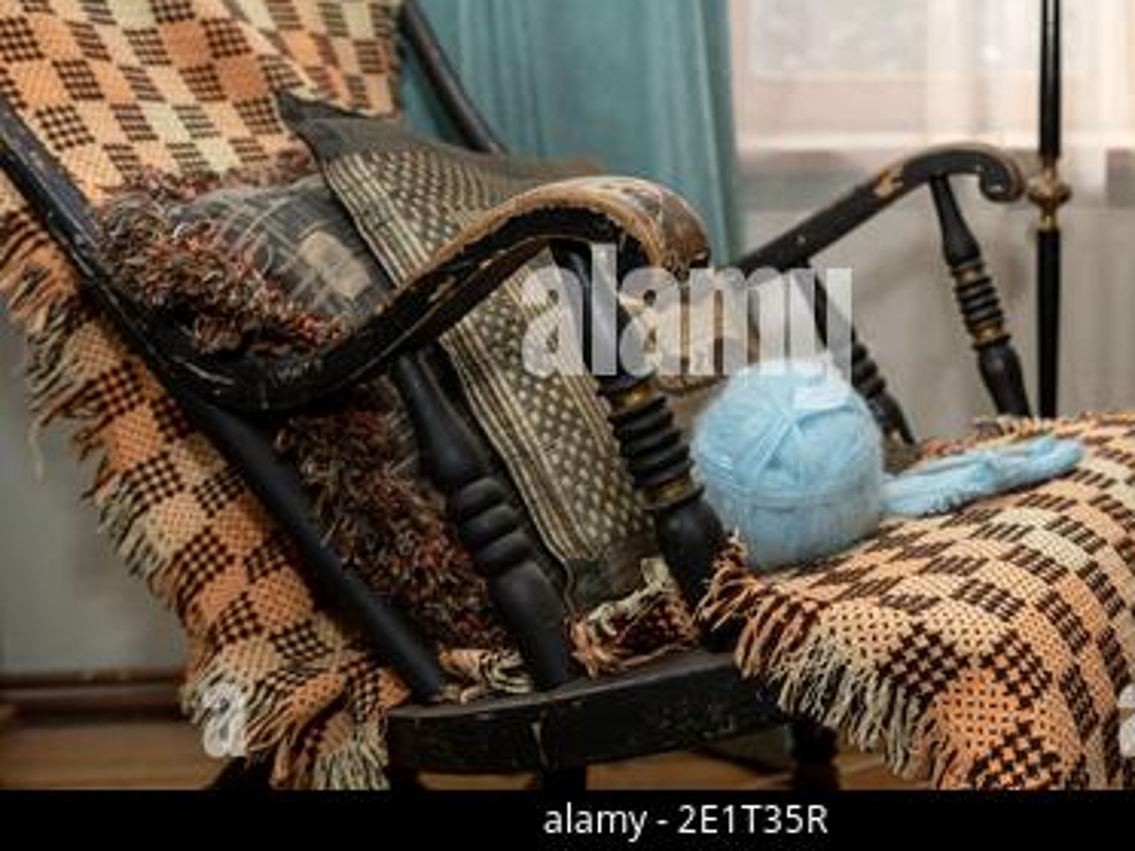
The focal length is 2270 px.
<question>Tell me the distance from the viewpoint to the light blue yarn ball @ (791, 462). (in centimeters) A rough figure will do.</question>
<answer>173</answer>
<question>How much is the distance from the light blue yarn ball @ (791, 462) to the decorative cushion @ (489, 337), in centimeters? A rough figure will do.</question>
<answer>28</answer>
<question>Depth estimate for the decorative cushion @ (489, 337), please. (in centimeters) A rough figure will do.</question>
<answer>183</answer>
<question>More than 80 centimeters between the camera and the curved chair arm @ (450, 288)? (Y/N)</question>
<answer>Y</answer>
